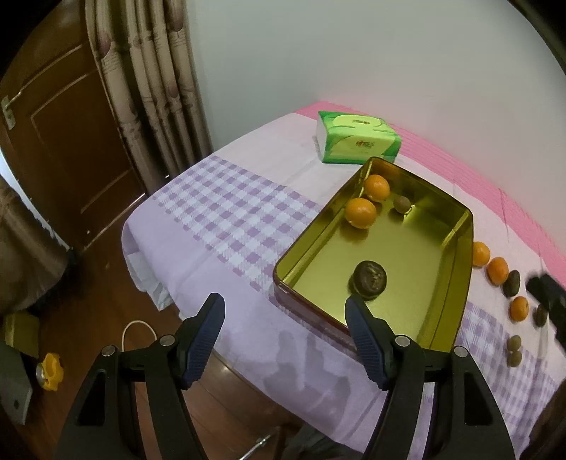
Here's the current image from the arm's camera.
Find the distance between the spot at pixel (367, 243) and the camera. (in cm)
24.9 centimeters
Find the distance between the spot at pixel (168, 179) and the camera. (in cm)
101.7 centimeters
Find the distance between the spot at pixel (119, 318) and the camera. (in cm)
67.1 centimeters
Find the distance between the spot at pixel (208, 282) and the camera. (in cm)
22.3 centimeters
Find the distance between the spot at pixel (309, 99) and the camera. (in cm)
56.9 centimeters
Find the distance between the spot at pixel (341, 239) and the camera. (in cm)
25.3 centimeters
In the actual world, the spot at pixel (208, 282) is how far from the spot at pixel (115, 328) (cm)?
81.4 centimeters
